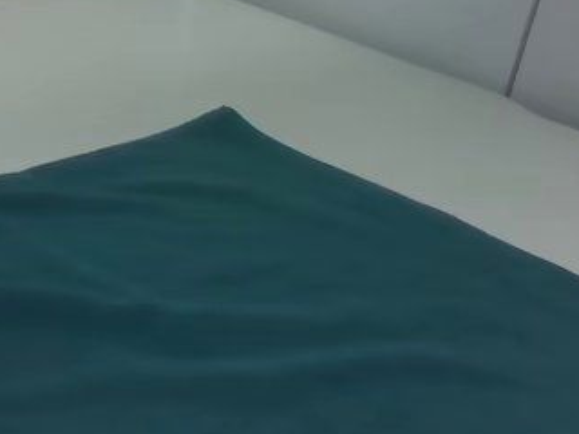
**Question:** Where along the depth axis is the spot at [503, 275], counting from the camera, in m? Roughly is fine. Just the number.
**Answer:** 0.60

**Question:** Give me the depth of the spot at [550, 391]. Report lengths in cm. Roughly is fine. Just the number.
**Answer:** 50

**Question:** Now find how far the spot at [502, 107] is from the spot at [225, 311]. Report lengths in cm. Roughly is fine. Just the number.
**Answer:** 51

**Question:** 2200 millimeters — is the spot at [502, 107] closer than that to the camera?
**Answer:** yep

